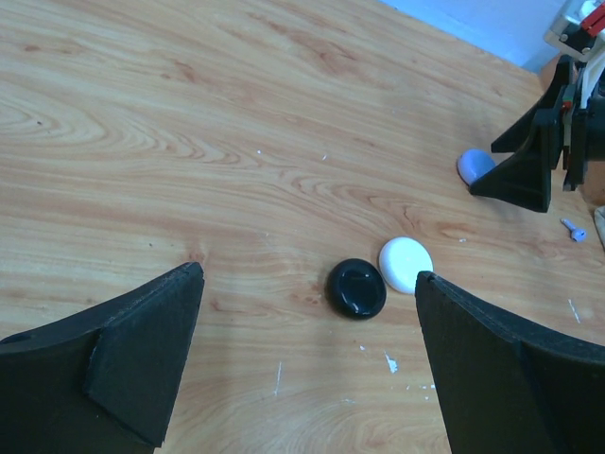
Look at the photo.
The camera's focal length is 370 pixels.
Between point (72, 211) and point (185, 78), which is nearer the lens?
point (72, 211)
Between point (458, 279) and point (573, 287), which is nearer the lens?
point (458, 279)
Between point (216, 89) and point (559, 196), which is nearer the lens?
point (216, 89)
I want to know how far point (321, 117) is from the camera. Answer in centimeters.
37.2 cm
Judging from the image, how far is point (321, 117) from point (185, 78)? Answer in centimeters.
13.3 cm
